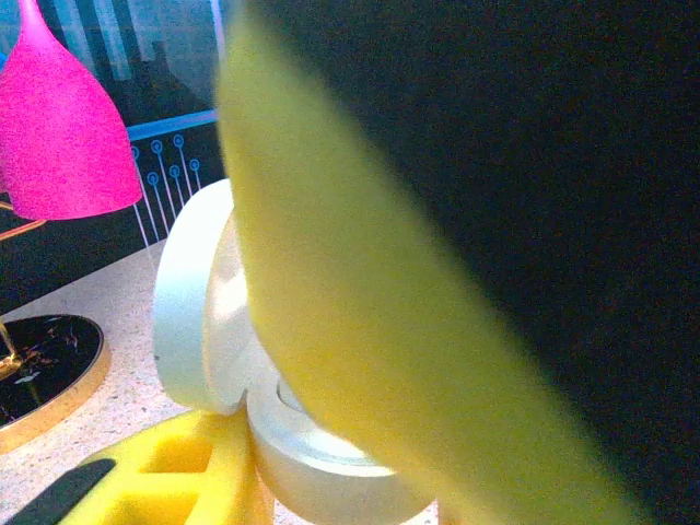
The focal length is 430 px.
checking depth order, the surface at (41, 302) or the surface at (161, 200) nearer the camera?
The surface at (41, 302).
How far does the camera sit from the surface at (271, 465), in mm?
Approx. 66 mm.
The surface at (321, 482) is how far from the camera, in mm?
Approx. 61 mm.
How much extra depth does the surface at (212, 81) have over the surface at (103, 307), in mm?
Approx. 182 mm.
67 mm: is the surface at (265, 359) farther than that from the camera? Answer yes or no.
Yes.
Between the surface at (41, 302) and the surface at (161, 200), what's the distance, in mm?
Approx. 199 mm.
